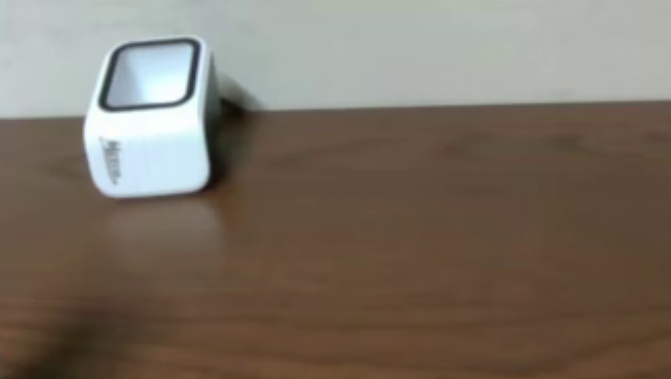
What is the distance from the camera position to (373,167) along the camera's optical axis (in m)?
0.519

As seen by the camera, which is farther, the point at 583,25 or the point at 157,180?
the point at 583,25

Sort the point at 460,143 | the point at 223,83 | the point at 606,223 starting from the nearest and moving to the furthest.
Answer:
the point at 606,223, the point at 460,143, the point at 223,83

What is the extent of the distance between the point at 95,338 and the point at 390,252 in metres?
0.178

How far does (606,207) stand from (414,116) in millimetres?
206

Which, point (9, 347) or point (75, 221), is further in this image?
point (75, 221)

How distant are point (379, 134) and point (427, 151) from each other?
5.3 centimetres

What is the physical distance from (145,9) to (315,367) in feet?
1.293

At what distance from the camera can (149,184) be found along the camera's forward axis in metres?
0.494

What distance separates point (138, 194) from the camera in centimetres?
50.0

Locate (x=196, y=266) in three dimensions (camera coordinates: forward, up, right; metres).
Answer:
(0.427, -0.049, -0.087)

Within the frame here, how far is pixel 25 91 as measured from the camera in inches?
26.00

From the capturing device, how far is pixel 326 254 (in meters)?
0.425

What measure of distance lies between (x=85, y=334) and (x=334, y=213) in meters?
0.176

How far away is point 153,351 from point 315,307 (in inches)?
3.56

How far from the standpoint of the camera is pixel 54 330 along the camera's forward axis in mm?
385

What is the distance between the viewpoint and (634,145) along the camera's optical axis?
0.514 metres

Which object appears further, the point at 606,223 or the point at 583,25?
the point at 583,25

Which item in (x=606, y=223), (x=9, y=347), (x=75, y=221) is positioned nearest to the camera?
(x=9, y=347)

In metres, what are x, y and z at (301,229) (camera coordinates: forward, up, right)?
(0.452, -0.027, -0.022)

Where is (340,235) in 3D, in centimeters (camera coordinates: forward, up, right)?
(44.2, -3.1, 0.4)

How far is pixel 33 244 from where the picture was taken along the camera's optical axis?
46.7 centimetres

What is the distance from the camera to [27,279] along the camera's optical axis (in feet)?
1.421
